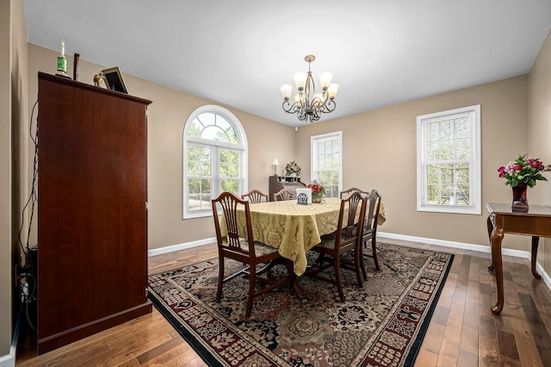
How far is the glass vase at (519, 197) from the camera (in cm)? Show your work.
Edges: (520, 183), (520, 212)
True span ≈ 24.8 cm
Apparent span = 212 - 183 = 29 px
Focal length ≈ 230 px
Depth = focal length · true span / apparent span = 230 · 24.8 / 29 = 196.7 cm
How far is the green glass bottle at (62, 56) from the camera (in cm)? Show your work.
Edges: (61, 40), (63, 76)
True span ≈ 24.1 cm
Apparent span = √((63 - 61)² + (76 - 40)²) = 36 px
Depth = focal length · true span / apparent span = 230 · 24.1 / 36 = 154.0 cm
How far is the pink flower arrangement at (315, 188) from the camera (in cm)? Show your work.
Edges: (306, 187), (324, 187)
True span ≈ 22.2 cm
Apparent span = 324 - 306 = 18 px
Depth = focal length · true span / apparent span = 230 · 22.2 / 18 = 283.7 cm
